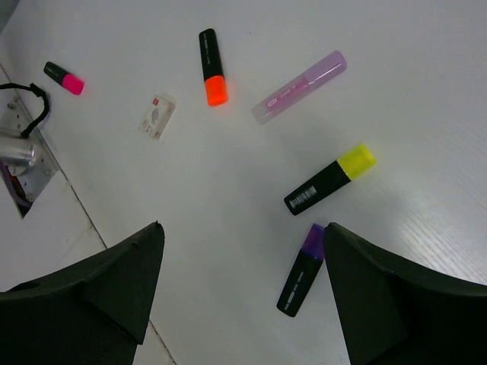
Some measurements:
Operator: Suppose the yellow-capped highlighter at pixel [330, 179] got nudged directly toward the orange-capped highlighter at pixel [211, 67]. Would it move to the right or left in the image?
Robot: left
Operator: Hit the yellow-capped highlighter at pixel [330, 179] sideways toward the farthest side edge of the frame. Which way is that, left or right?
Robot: left
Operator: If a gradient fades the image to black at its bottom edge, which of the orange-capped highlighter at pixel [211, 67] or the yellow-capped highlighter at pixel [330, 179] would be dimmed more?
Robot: the yellow-capped highlighter
